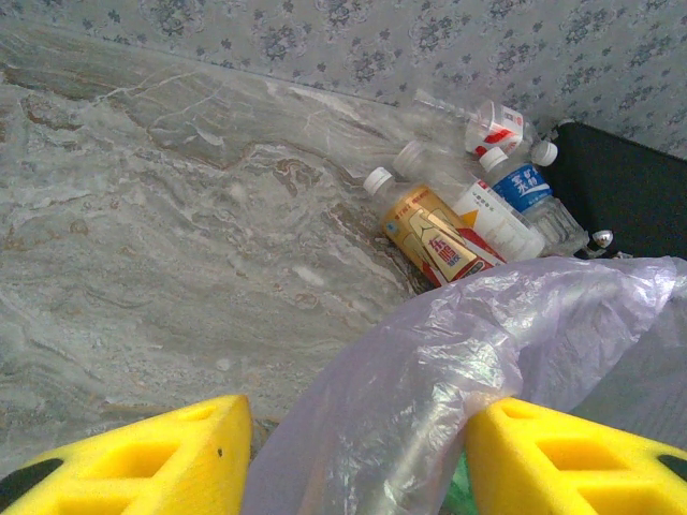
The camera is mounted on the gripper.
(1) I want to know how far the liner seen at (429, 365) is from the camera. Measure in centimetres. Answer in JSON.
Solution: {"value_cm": 8.4}
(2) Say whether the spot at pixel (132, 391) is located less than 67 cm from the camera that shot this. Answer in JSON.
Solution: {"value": true}
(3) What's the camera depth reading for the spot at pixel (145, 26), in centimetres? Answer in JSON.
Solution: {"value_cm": 45.7}
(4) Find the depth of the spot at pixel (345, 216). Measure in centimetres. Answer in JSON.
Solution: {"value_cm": 45.6}
